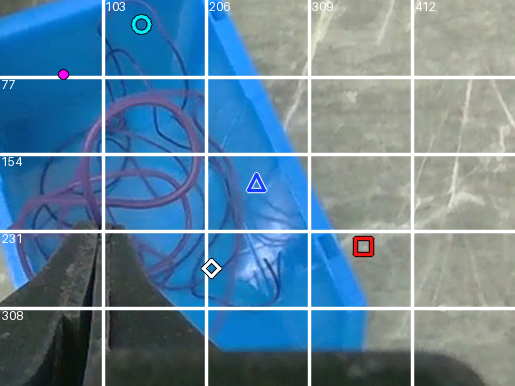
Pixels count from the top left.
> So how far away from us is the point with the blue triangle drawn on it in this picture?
0.39 m or so.
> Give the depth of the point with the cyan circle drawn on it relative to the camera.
The camera is 0.37 m from the point with the cyan circle drawn on it.
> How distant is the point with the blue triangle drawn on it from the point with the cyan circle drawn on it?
Roughly 0.11 m.
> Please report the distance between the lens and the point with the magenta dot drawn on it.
It's roughly 0.39 m from the lens.
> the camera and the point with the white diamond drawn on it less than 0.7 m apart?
yes
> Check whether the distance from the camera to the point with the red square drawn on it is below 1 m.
yes
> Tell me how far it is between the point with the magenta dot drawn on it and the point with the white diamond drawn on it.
Close to 0.15 m.
